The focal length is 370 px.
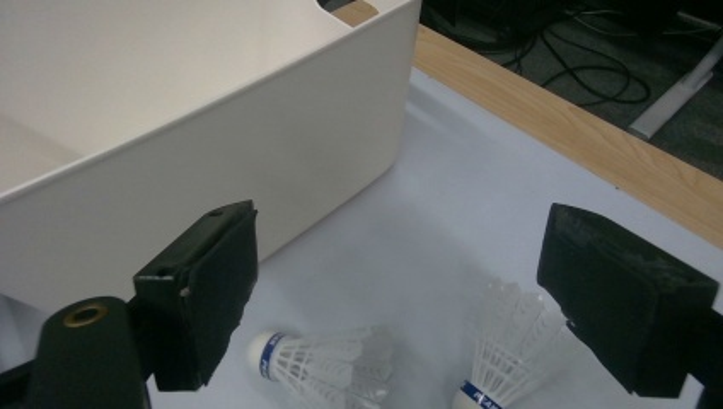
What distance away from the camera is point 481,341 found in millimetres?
203

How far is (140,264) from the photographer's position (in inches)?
6.91

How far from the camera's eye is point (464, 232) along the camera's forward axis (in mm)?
275

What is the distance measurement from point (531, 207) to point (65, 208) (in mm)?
285

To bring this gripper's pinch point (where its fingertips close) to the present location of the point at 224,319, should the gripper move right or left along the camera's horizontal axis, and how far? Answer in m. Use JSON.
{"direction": "left", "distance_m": 0.037}

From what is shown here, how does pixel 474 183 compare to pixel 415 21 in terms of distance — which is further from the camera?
pixel 474 183

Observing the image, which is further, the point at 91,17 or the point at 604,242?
the point at 91,17

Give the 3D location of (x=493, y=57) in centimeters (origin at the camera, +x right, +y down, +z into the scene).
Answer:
(51.7, -57.3, 143.9)

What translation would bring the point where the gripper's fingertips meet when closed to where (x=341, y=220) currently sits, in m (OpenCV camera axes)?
(-0.023, 0.006, 0.169)

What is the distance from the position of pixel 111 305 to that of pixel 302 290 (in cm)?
19.3

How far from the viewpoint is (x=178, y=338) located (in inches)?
2.53

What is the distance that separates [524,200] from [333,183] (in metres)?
0.154

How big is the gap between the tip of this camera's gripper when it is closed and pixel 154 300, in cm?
6.7

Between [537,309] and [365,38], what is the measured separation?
0.157 m

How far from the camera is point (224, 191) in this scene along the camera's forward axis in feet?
0.584

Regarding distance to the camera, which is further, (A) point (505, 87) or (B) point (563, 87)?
(B) point (563, 87)

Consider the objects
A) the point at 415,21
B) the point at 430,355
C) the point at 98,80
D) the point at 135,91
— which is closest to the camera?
the point at 415,21

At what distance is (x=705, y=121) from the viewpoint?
121.8 cm

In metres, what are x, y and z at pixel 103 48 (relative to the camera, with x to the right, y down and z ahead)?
(-0.182, -0.110, 0.260)

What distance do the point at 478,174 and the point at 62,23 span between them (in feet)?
1.021

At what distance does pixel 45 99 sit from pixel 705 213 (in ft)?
1.684

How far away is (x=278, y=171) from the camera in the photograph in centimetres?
19.6

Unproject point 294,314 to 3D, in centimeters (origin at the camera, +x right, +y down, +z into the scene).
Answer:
(-4.3, 7.2, 24.1)

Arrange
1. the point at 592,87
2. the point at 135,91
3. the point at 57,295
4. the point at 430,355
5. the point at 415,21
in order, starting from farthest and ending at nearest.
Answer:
the point at 592,87 > the point at 135,91 > the point at 430,355 > the point at 415,21 > the point at 57,295

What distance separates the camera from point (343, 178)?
25.2cm

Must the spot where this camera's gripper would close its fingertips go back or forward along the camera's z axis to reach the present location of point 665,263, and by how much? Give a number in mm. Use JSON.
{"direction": "back", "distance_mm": 47}

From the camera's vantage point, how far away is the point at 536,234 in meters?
0.274
